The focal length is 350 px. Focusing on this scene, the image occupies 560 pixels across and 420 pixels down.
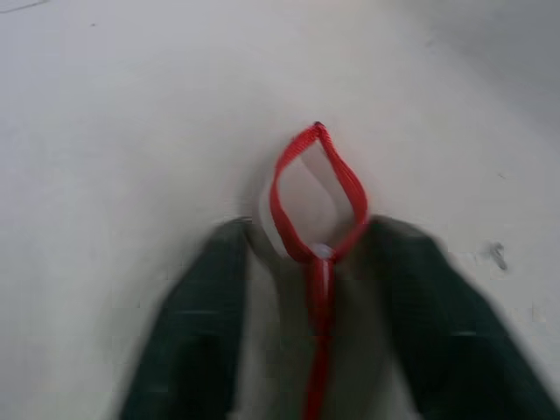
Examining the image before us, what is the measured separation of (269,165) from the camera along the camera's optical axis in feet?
0.372

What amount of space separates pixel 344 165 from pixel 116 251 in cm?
7.3

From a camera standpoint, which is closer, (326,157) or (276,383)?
(276,383)

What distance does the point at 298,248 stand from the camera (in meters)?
0.098

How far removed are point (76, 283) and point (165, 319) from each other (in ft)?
0.154

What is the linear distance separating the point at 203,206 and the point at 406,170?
6.5 cm

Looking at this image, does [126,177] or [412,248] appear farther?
[126,177]

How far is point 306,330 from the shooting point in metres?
0.086

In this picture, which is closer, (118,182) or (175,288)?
(175,288)

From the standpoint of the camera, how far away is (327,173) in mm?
110

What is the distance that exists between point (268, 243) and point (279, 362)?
3.3 centimetres

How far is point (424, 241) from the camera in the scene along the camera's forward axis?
7.8 centimetres

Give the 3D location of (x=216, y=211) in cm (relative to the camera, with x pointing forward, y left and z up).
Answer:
(10.6, 2.0, 0.0)

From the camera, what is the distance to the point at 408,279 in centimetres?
7.2

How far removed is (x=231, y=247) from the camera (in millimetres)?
77

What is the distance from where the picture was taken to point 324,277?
0.091 meters

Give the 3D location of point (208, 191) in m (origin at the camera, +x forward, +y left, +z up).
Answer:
(0.111, 0.023, 0.006)

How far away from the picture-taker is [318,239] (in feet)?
0.328

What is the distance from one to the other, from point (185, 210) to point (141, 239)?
0.61 inches

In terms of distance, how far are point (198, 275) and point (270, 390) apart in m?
0.033

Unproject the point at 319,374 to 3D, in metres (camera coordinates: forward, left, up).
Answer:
(0.080, -0.009, -0.038)
